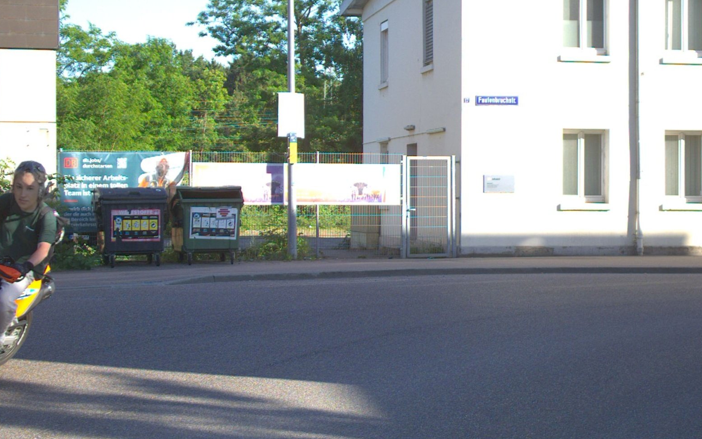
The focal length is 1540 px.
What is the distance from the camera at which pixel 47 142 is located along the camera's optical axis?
28.6 metres

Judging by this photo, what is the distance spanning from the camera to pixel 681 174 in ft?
106

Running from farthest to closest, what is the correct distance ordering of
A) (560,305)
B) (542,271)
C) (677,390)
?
(542,271)
(560,305)
(677,390)

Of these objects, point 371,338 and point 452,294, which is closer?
point 371,338

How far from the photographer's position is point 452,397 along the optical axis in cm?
1167

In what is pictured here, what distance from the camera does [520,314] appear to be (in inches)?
752

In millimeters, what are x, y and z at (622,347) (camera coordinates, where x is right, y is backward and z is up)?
(2763, -15675, -1292)

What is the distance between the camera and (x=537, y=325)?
1781 cm

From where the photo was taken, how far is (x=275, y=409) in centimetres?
1064

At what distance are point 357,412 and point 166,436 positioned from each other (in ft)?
5.88

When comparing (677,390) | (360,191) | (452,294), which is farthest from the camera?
(360,191)

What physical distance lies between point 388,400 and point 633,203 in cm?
2108

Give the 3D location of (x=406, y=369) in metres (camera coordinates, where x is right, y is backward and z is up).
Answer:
(0.47, -13.19, -1.28)

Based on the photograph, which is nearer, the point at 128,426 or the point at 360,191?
the point at 128,426

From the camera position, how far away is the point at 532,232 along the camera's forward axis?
31.3 metres

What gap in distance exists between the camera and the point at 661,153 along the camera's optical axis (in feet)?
104

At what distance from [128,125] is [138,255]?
84.5 feet

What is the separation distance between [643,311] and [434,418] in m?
9.96

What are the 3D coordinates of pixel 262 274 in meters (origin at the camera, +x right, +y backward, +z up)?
(-1.42, -24.63, -0.87)

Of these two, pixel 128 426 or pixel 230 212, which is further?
pixel 230 212

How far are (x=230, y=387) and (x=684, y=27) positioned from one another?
885 inches

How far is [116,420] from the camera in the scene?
10.1 m

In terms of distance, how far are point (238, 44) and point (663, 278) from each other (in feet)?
144
